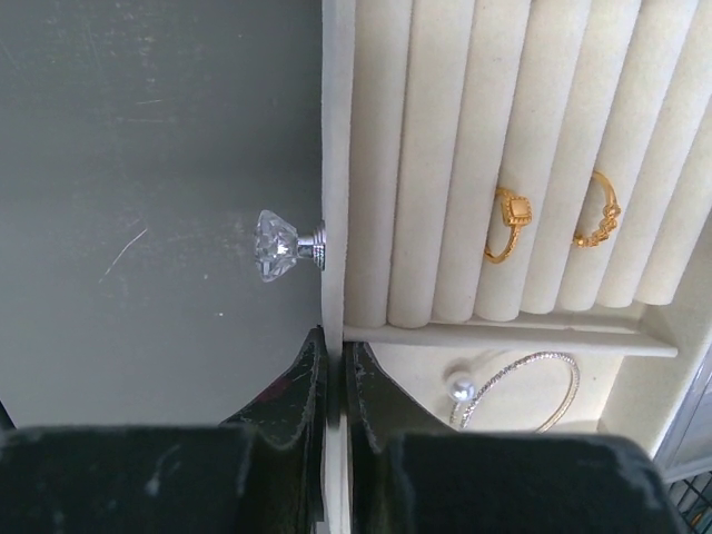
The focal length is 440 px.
Q: What's the distance to the spot at pixel [512, 115] from the camera position? Answer in centimeters.
A: 14.8 centimetres
Q: What's the distance to the beige tray located at [332, 134] from the camera position? Answer in centimeters.
A: 11.4 centimetres
Q: What's the distance to the pearl bead located at [458, 389] from the camera position? Answer in centimeters.
A: 20.2 centimetres
Q: What's the distance to the spot at pixel [313, 155] from the camera position? Answer in centimeters.
A: 17.8 centimetres
Q: What's the distance to the spot at pixel [246, 142] from the camera position? Answer in centimeters.
A: 16.9 centimetres
Q: What's the distance to the spot at pixel [602, 333] from the camera position? Answer in centimeters.
A: 19.1 centimetres
Q: What distance separates the spot at pixel [629, 304] from the camera? Answer in centimeters.
A: 18.3 centimetres
Q: Say the depth of the spot at pixel [11, 278]. Answer in centimeters.
A: 16.9 centimetres
